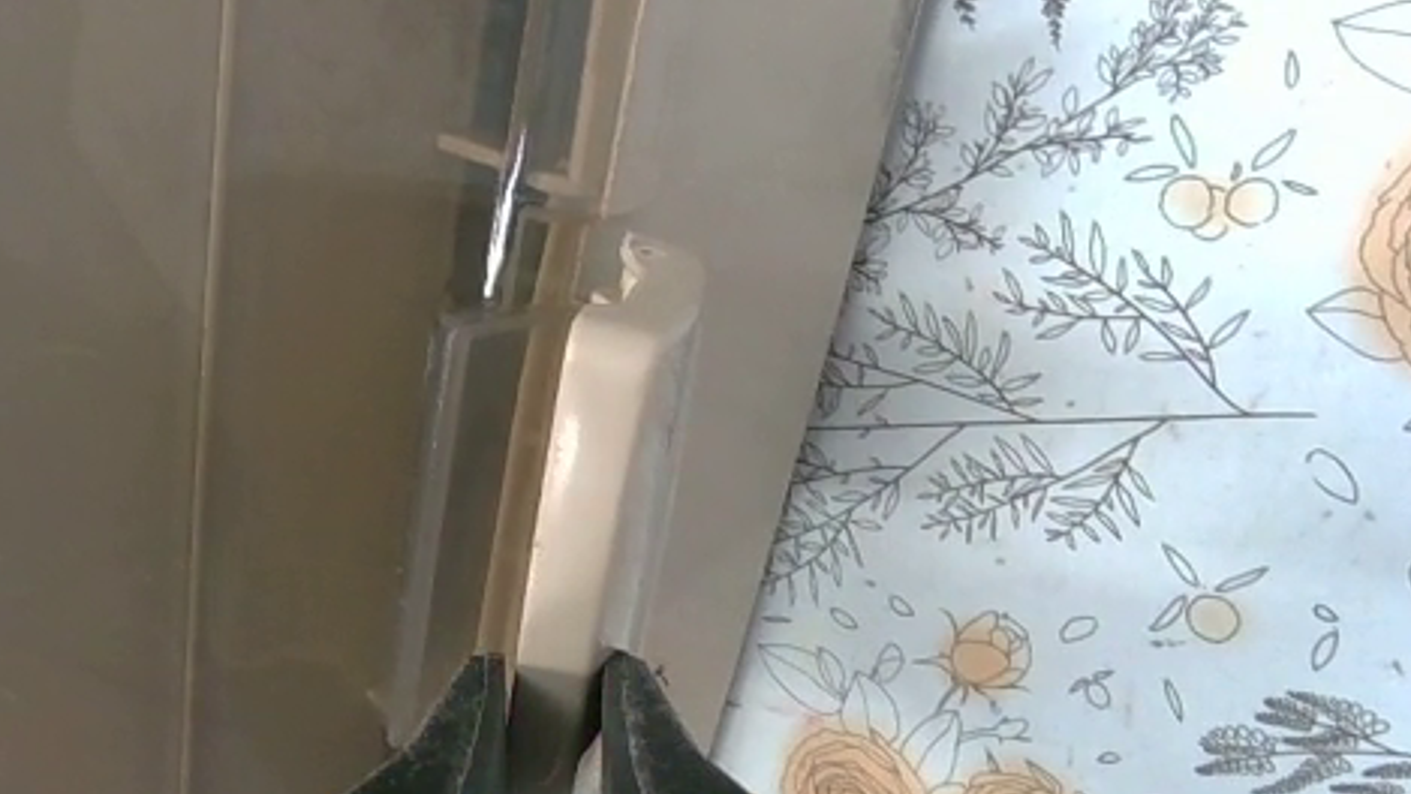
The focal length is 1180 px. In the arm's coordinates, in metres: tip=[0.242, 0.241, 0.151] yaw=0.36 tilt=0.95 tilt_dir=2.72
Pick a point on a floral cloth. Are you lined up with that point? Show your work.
Floral cloth: pixel (1150, 572)
Going straight down, the gripper lands at: (1022, 513)
Error right in the image: about 0.026 m
Error up in the image: about -0.008 m
Image right, in the arm's axes = (cos(yaw), sin(yaw)) = (cos(0.36), sin(0.36)) = (0.936, 0.352)
Image up, in the arm's axes = (-sin(yaw), cos(yaw)) = (-0.352, 0.936)
Move = error right * image right + error up * image up = 0.026 * (0.936, 0.352) + (-0.008) * (-0.352, 0.936) = (0.027, 0.002) m
New position = tip + move = (0.242, 0.241) + (0.027, 0.002) = (0.269, 0.243) m
Length of the move = sqrt(0.027^2 + 0.002^2) = 0.027 m
Lined up (within 0.02 m)? 0.027 >= 0.02, so no
